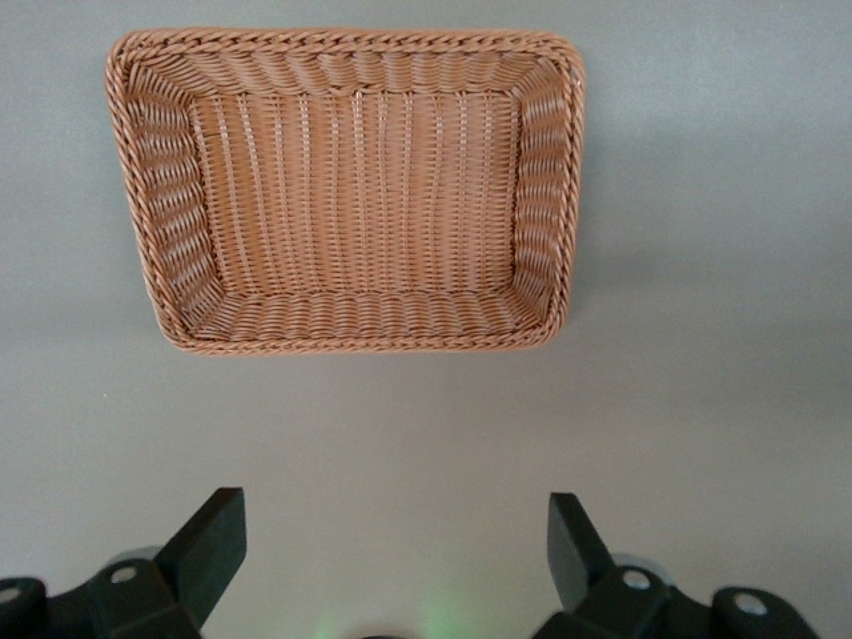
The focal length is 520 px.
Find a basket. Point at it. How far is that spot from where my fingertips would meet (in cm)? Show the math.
Where the fingertips would meet: at (397, 520), depth ≈ 16.4 cm
Basket: at (344, 189), depth ≈ 44.8 cm
Forward = object depth - fingertip depth = 44.8 - 16.4 = 28.4 cm
Right of the fingertips ≈ -6.4 cm
Down from the fingertips ≈ -18.0 cm
Straight-line distance = sqrt(forward^2 + right^2 + down^2) = sqrt(28.4^2 + (-6.4)^2 + (-18.0)^2) = 34.2 cm
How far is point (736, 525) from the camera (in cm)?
61.5
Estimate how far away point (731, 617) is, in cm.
9.3
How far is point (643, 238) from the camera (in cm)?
48.4
